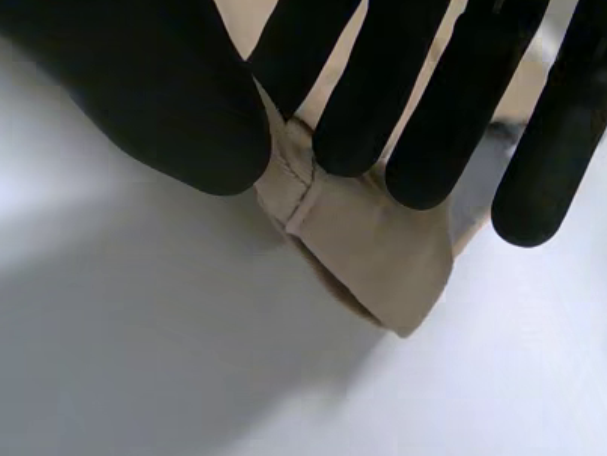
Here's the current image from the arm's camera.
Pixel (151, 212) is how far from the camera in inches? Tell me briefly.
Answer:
7.7 inches or so.
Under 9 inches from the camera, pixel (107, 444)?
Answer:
Yes.
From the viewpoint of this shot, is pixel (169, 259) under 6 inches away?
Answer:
No.
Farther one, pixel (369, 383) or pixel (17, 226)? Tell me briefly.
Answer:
Farther: pixel (369, 383)
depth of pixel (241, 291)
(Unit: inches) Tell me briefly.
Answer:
That's 7.7 inches.
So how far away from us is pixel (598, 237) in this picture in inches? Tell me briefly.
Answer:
The camera is 13.9 inches from pixel (598, 237).
